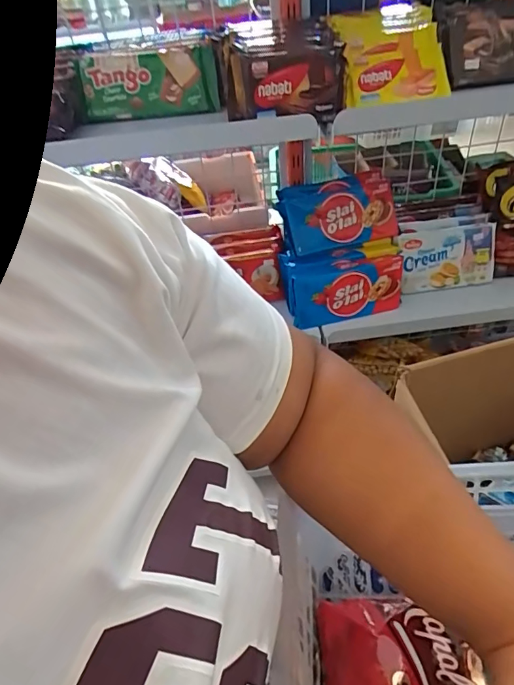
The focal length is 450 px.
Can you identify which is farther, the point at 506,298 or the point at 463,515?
the point at 506,298

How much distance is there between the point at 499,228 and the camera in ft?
3.085

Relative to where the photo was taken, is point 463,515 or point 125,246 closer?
point 125,246

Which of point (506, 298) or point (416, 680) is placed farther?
point (506, 298)

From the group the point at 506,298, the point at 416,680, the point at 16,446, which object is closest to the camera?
the point at 16,446

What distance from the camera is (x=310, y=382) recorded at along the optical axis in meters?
0.327

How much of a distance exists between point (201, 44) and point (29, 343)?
27.63 inches

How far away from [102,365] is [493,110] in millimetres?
698

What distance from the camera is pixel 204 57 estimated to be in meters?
0.699

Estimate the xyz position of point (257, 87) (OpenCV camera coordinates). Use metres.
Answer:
(0.000, -0.328, 0.579)

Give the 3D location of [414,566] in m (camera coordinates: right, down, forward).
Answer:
(0.096, 0.136, 0.274)

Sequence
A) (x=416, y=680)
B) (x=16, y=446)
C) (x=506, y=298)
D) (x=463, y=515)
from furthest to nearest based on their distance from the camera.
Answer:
(x=506, y=298)
(x=416, y=680)
(x=463, y=515)
(x=16, y=446)

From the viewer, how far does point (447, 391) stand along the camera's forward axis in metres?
0.757

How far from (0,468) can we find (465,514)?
26.4 centimetres

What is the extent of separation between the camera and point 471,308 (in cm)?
90.0

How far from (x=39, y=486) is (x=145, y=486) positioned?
0.043 meters

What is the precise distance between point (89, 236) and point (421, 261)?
86.6 cm

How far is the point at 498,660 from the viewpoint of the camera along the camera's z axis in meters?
0.237

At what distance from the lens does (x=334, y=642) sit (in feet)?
1.257

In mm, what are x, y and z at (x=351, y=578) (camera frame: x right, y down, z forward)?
(95, 236, 450)

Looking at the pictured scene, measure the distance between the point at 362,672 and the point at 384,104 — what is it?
2.094ft

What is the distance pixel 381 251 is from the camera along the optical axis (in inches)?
35.82

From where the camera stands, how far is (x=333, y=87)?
23.24 inches
